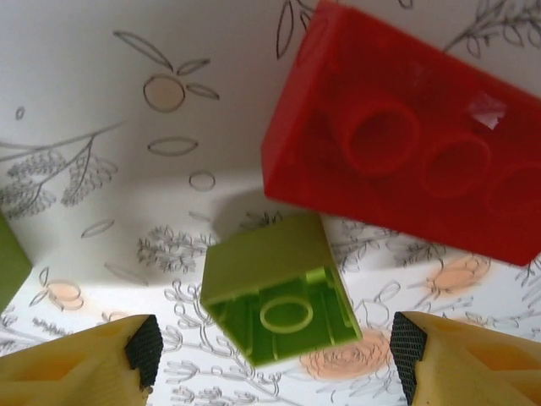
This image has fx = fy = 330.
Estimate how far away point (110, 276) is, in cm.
10.0
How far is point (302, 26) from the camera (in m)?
0.065
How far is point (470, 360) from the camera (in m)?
0.063
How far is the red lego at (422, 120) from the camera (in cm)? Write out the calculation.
Actual size ≈ 3.2 cm
Edge pixels: (393, 228), (441, 52)
Size in pixels = sqrt((441 - 393)^2 + (228 - 52)^2) = 182 px
Depth = focal length * actual size / size in pixels = 330 * 3.2 / 182 = 5.8 cm
